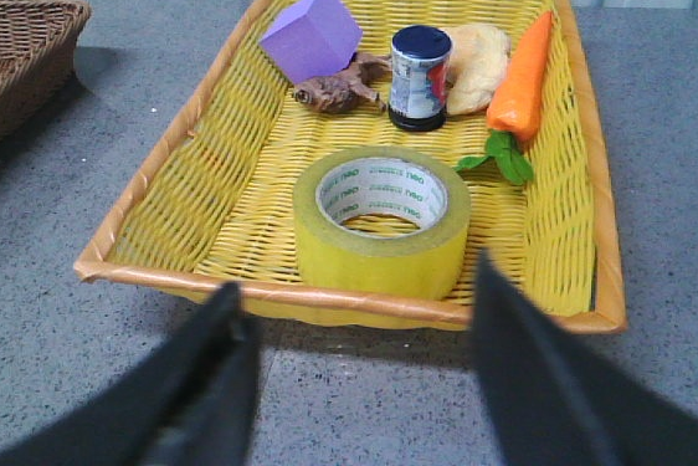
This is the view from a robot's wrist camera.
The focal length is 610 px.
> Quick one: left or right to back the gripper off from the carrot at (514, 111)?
left
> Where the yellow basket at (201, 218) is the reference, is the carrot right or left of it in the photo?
right
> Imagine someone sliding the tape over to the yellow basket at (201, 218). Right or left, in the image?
left
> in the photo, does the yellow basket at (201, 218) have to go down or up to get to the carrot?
up
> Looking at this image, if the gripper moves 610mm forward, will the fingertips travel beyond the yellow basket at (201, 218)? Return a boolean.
true
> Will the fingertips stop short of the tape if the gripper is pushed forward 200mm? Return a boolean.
true
